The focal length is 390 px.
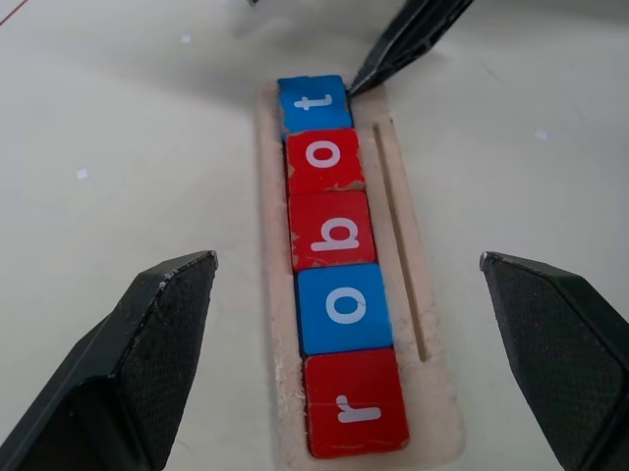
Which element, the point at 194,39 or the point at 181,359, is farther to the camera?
the point at 194,39

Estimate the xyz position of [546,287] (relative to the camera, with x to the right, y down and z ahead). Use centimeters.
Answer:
(4.5, 1.0, 7.4)

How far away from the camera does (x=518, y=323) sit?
0.083m

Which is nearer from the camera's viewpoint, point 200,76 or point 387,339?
point 387,339

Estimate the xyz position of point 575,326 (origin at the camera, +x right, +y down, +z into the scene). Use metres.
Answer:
(0.045, 0.015, 0.066)

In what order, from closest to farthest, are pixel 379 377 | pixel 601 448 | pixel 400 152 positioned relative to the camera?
pixel 601 448, pixel 379 377, pixel 400 152

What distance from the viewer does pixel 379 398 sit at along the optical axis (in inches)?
4.31

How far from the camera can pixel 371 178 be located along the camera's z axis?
15.2 centimetres

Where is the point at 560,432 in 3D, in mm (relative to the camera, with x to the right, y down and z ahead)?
(45, 36, 69)

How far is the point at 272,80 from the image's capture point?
0.184 meters

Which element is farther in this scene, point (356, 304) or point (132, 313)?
point (356, 304)

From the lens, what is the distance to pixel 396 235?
14.2 cm

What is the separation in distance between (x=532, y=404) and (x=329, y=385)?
0.053 metres

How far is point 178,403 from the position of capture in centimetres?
7.4

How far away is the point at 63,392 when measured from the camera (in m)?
0.054

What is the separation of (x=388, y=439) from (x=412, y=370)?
0.024 meters

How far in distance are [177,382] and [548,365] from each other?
7.1cm

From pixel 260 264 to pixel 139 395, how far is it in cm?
8.6

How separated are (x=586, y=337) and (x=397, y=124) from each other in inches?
4.78

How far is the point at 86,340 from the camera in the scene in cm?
6.4

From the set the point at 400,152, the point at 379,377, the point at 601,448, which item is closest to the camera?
the point at 601,448

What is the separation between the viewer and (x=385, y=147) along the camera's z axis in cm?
15.8
